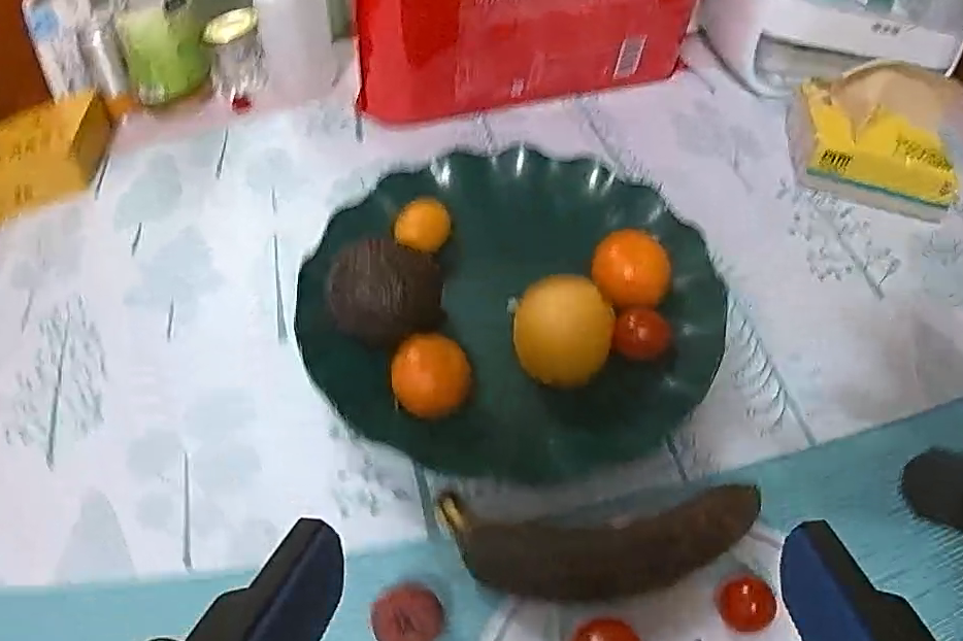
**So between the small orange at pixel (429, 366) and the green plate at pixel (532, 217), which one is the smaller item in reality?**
the small orange

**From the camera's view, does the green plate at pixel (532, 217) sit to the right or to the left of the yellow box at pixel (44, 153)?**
right

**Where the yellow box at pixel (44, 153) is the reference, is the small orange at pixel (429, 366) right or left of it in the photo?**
right

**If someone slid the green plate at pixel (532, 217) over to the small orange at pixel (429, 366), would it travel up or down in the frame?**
down

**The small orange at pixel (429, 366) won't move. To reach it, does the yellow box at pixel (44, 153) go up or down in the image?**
down

